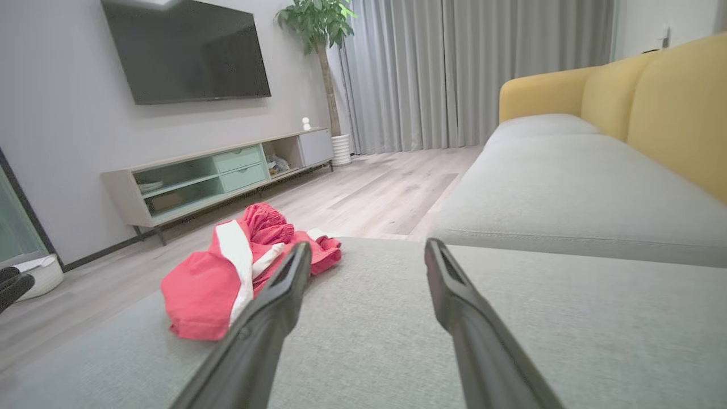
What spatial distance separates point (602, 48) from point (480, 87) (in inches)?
45.18

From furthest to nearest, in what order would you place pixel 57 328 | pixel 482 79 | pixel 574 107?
pixel 482 79 → pixel 574 107 → pixel 57 328

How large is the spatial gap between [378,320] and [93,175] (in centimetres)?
221.2

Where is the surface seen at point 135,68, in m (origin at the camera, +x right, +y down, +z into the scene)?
(-1.464, -1.022, 1.737)

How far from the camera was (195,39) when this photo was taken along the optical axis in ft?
6.75

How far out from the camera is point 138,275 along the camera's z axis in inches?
56.28

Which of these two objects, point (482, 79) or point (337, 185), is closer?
point (337, 185)

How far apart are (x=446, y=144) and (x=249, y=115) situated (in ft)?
7.76

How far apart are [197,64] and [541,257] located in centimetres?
260.7

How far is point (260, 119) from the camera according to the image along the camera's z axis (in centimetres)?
276.4

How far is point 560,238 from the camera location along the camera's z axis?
19.43 inches

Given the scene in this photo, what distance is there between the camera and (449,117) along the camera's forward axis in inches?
137.02

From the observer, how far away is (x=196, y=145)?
2.23 m

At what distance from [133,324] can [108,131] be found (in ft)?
6.55

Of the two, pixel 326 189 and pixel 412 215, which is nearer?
pixel 412 215

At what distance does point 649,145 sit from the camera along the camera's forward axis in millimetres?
941

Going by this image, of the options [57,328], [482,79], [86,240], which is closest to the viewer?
[57,328]

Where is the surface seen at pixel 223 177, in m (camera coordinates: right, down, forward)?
(-1.062, -0.380, 2.117)

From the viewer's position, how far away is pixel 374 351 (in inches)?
10.08

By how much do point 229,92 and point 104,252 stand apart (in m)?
1.52

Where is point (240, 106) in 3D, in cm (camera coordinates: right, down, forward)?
(-113.0, -111.2, 255.4)

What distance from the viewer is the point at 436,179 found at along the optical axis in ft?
7.41

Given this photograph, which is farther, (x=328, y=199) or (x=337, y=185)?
(x=337, y=185)
